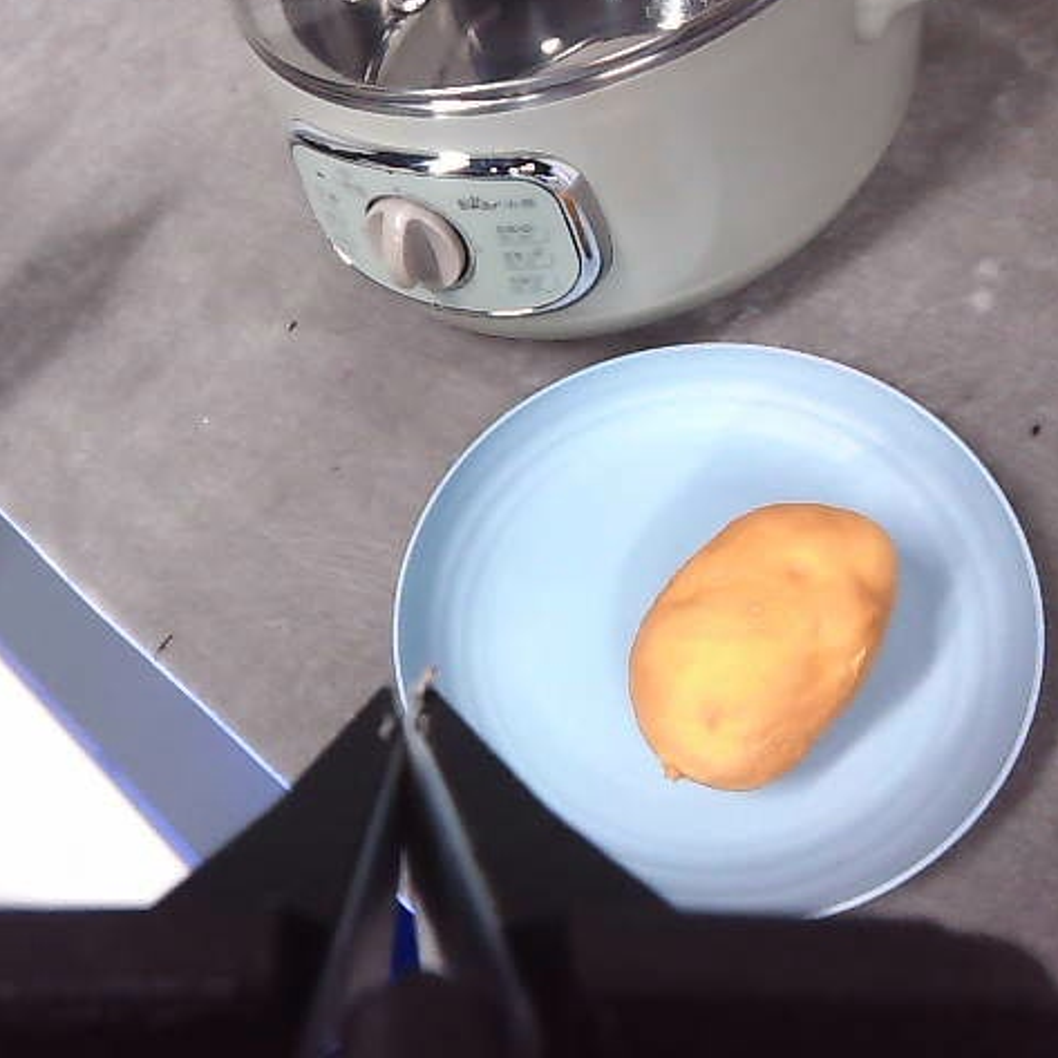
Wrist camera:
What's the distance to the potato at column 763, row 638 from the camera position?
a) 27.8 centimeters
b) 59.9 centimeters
a
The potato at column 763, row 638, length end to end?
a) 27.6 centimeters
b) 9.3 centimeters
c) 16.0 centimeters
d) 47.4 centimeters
b
